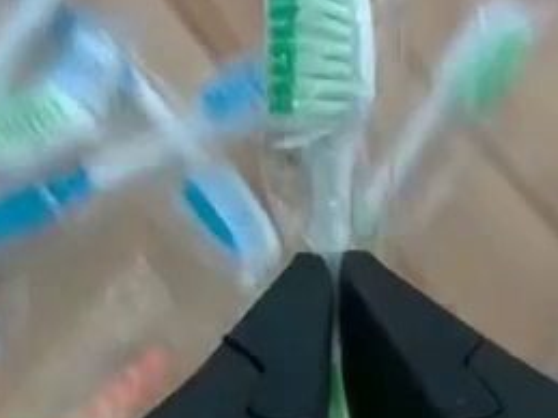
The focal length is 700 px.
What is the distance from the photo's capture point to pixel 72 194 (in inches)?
7.73

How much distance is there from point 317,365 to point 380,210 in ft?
0.40

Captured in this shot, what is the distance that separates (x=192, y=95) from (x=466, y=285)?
0.09 m

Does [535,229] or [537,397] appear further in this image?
[535,229]

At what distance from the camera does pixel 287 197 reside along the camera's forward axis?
0.19 metres

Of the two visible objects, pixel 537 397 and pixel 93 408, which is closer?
pixel 537 397

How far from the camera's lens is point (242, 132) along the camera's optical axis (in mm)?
197

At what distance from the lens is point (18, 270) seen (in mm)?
199

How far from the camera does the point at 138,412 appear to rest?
7.43 inches

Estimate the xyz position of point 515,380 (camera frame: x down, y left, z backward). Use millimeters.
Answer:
(16, -23, -68)

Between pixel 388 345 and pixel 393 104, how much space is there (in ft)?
0.41

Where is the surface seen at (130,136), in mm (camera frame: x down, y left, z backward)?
(-21, 42, -198)

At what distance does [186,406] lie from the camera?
0.205ft

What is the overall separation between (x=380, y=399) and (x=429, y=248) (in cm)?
10.6

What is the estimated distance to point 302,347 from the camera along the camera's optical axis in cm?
7.4

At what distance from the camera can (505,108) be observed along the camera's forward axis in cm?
18.7
